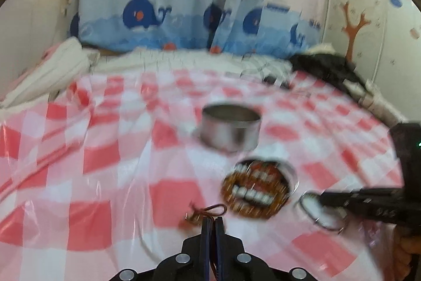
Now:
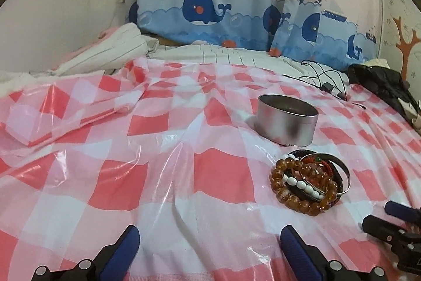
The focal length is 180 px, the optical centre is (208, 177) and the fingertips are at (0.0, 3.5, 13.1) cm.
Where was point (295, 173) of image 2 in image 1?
[244, 182]
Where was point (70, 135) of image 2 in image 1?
[30, 179]
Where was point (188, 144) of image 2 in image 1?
[142, 177]
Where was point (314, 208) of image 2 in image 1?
[265, 213]
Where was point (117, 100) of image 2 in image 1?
[67, 134]
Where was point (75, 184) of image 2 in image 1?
[50, 234]
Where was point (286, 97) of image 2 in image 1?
[229, 105]
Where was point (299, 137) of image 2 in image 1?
[245, 142]
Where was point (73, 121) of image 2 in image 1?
[29, 163]
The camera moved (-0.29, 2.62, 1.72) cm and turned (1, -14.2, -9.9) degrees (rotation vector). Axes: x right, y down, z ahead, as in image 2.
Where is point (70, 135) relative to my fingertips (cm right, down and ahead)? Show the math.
Match in image 1: (30, 179)
Lens distortion: too large to triangulate
Depth by eye ≈ 19.2 cm
Right of the camera ≈ -19.4 cm
Down from the camera ≈ -5.9 cm
Offset = (right, down, depth) - fingertips = (-19.4, -5.9, 19.2) - (0.0, 3.5, 13.1) = (-19.4, -9.4, 6.1) cm
Is that point where the fingertips would close? no
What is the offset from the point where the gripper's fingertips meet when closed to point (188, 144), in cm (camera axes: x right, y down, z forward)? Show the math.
Match in image 1: (142, 177)
Lens distortion: small
Without the rotation = (142, 177) rotated by (-1, 14.2, 9.9) degrees = (190, 173)
Shift in y = 173 - 144 = 29 px
Pixels from centre = 173 - 177 = -4 px
Depth = (focal length · move down - pixels from centre · move ahead) / shift = (180 · 2.62 - (-4) · 1.72) / 29 = (471.6 - (-6.88)) / 29 = 478.48 / 29 = 16.5 cm
Right of the camera = (x - centre x) · depth / focal length = (188 - 208) · 16.5 / 180 = -1.8 cm
Down from the camera = (y - centre y) · depth / focal length = (144 - 177) · 16.5 / 180 = -3.0 cm
Offset = (right, down, depth) - fingertips = (-1.8, -3.0, 16.5) - (0.0, 3.5, 13.1) = (-1.8, -6.5, 3.4) cm
Is that point where the fingertips would close? no
